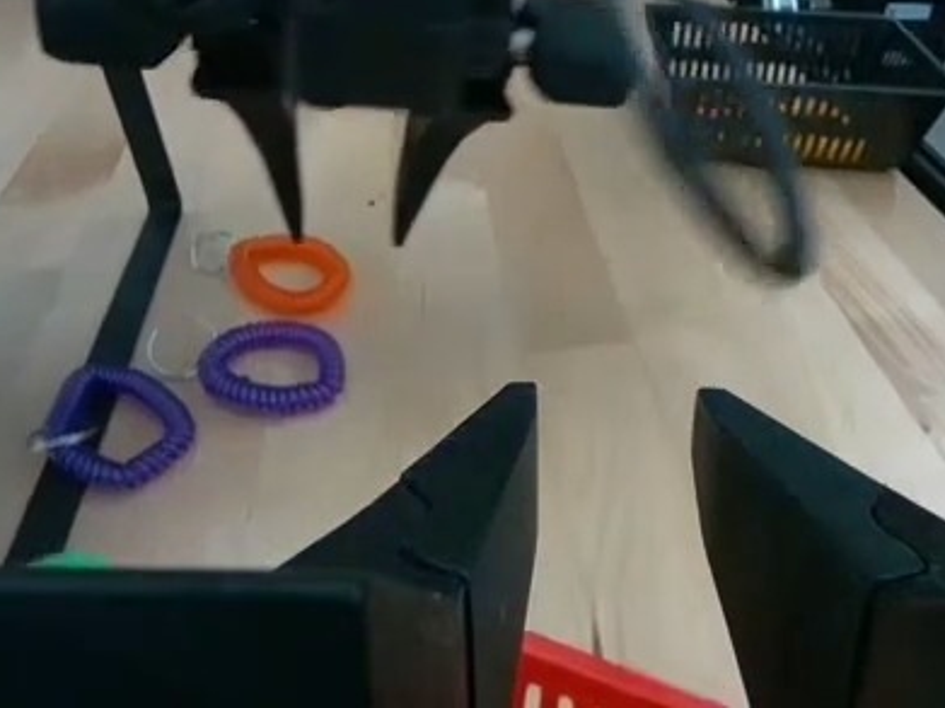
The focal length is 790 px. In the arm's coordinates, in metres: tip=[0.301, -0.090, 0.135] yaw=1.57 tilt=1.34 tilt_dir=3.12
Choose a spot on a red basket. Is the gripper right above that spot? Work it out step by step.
Red basket: at (559, 663)
Going straight down, the gripper lands at: (562, 694)
Error right in the picture ≈ -0.001 m
Error up in the picture ≈ 0.006 m
Picture right, in the arm's axes = (cos(yaw), sin(yaw)) = (cos(1.57), sin(1.57)) = (0.001, 1.000)
Picture up, in the arm's axes = (-sin(yaw), cos(yaw)) = (-1.000, 0.001)
Move = error right × picture right + error up × picture up = -0.001 × (0.001, 1.000) + 0.006 × (-1.000, 0.001) = (-0.006, -0.001) m
Target = tip + move = (0.301, -0.090) + (-0.006, -0.001) = (0.295, -0.091) m
Length of the move = √((-0.006)² + (-0.001)²) = 0.006 m
Lined up (within 0.02 m)? 0.006 < 0.02, so yes
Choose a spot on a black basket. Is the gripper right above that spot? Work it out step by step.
Black basket: at (880, 105)
Going straight down, the gripper lands at: (562, 694)
Error right in the picture ≈ 0.170 m
Error up in the picture ≈ 0.302 m
Picture right, in the arm's axes = (cos(yaw), sin(yaw)) = (cos(1.57), sin(1.57)) = (0.001, 1.000)
Picture up, in the arm's axes = (-sin(yaw), cos(yaw)) = (-1.000, 0.001)
Move = error right × picture right + error up × picture up = 0.170 × (0.001, 1.000) + 0.302 × (-1.000, 0.001) = (-0.302, 0.170) m
Target = tip + move = (0.301, -0.090) + (-0.302, 0.170) = (-0.001, 0.080) m
Length of the move = √((-0.302)² + 0.170²) = 0.347 m
Lined up (within 0.02 m)? 0.347 ≥ 0.02, so no
